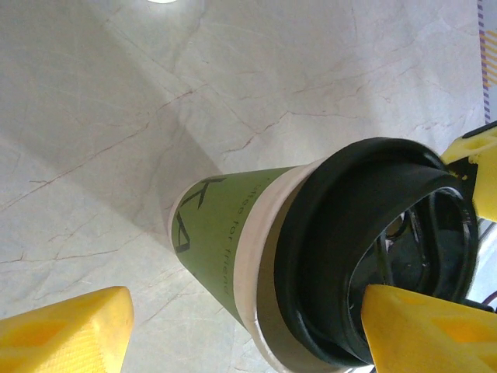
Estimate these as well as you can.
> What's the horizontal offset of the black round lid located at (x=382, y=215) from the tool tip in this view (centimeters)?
My estimate is 3.8 centimeters right.
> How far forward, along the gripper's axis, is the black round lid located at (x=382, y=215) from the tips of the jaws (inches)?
Estimated 0.2 inches.
